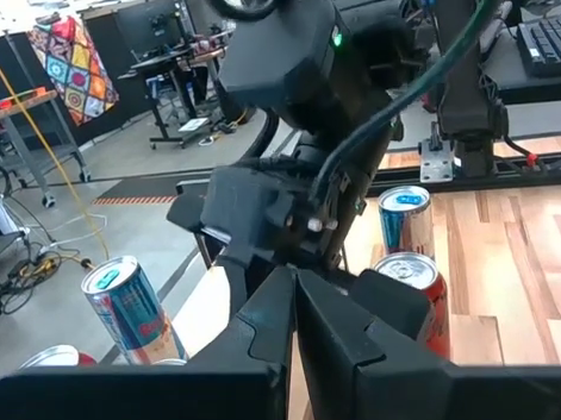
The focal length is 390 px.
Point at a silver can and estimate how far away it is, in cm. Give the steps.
Pixel: (404, 201)
Edges: (383, 225), (431, 221)
Size in pixels = √((431 − 383)² + (225 − 221)²) = 48 px
Real size ≈ 4.9 cm
Distance = focal length × real size ÷ size in pixels = 390 × 4.9 ÷ 48 = 39.8 cm
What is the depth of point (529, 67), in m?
0.81
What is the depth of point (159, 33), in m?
3.91
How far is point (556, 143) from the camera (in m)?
0.65
